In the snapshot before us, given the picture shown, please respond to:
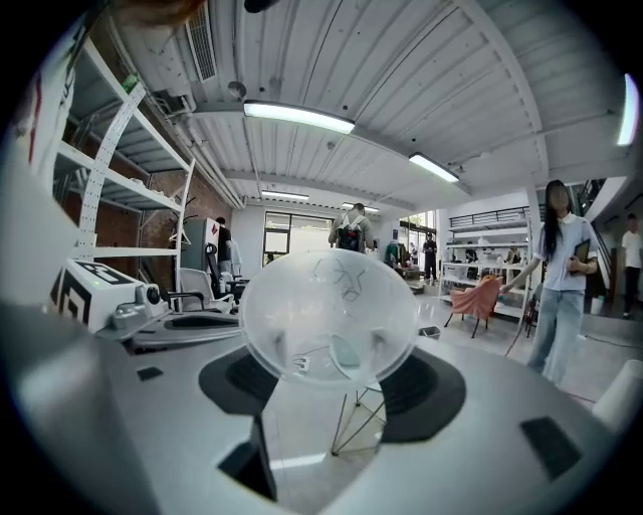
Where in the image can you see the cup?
(330,318)

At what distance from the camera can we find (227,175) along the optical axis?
293.0 centimetres

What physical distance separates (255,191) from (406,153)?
13.636 ft

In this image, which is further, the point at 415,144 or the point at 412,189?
the point at 412,189

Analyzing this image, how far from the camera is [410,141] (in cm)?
186.8

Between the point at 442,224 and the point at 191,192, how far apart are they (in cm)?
851.8

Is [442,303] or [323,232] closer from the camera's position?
[442,303]

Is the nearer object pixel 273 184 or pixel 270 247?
pixel 273 184

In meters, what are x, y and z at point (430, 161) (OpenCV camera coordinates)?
(1.565, -1.428, 1.789)

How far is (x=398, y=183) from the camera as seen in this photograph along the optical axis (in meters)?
3.319

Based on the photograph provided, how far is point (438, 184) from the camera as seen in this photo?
116.28 inches

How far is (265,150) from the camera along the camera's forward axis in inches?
92.77

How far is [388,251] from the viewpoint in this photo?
6199 millimetres

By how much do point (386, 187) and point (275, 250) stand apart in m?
4.158

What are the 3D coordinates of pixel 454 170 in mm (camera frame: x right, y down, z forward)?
(2470, -1656, 2159)

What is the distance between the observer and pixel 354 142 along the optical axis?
212.0 cm

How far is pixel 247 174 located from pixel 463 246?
521.9 centimetres

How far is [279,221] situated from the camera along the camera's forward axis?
535.7 cm
